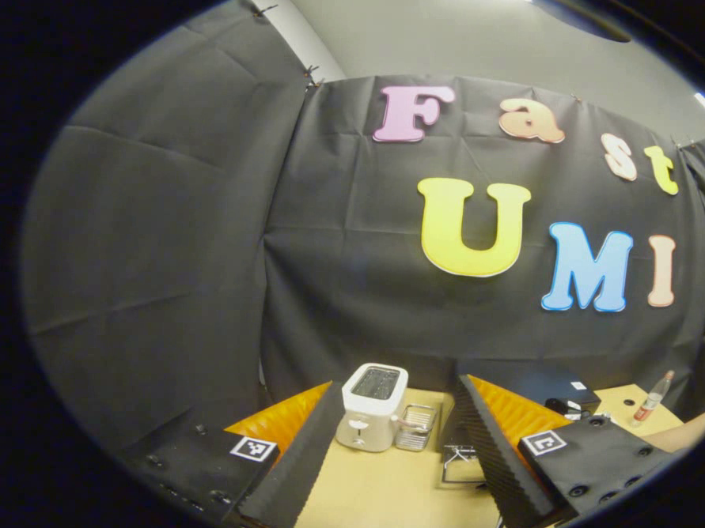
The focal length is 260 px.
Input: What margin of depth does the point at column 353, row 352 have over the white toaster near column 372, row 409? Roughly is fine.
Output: about 16 inches
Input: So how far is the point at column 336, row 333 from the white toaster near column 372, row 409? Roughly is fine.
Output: about 17 inches
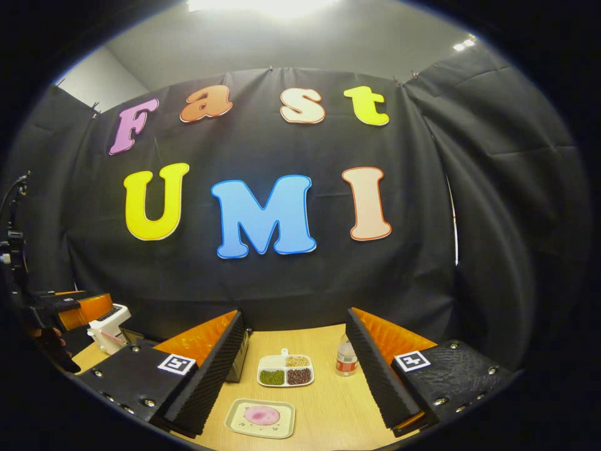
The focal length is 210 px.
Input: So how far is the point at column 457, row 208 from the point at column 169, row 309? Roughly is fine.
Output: about 57 inches
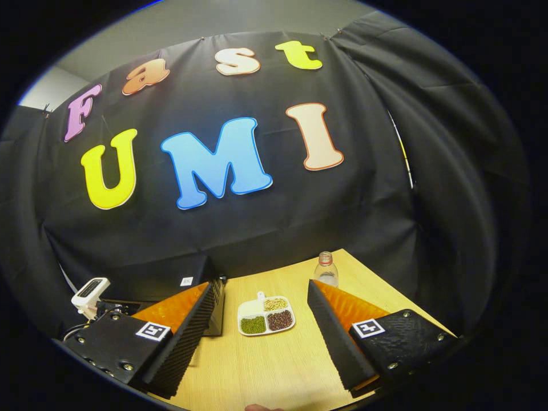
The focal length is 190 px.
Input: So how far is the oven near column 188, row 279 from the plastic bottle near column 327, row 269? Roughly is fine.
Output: about 14 inches
